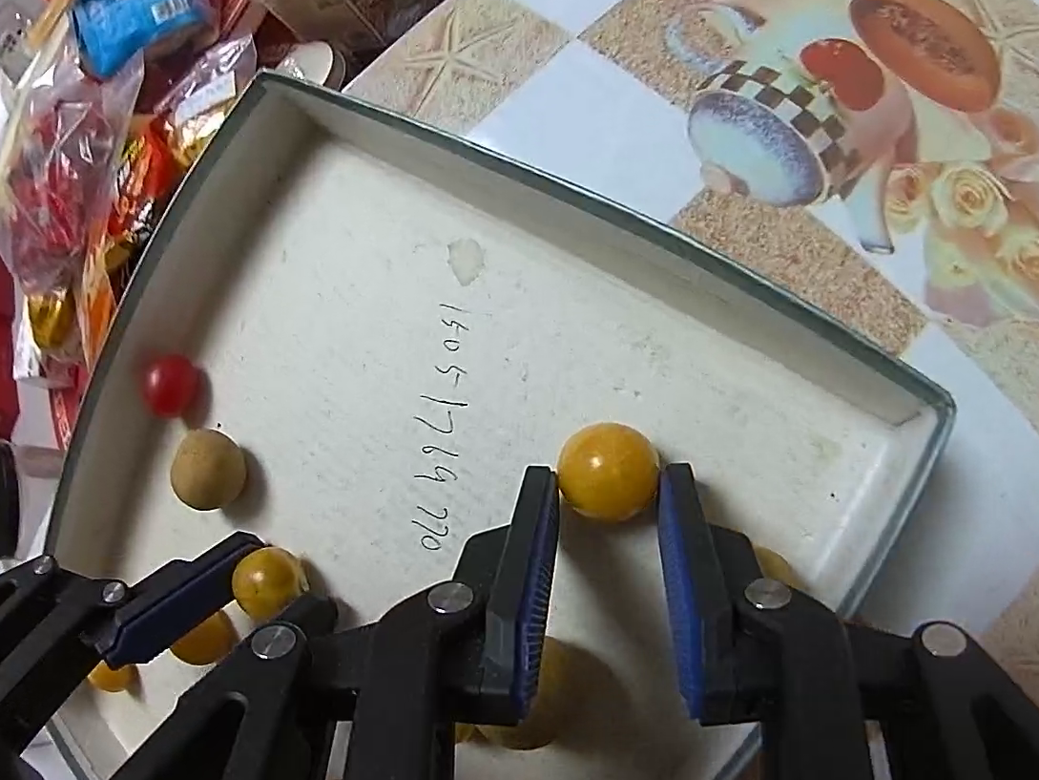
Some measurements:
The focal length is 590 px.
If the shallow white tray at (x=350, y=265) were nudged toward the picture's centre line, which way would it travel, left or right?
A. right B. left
A. right
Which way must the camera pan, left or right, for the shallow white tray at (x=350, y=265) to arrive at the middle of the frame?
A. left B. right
A. left
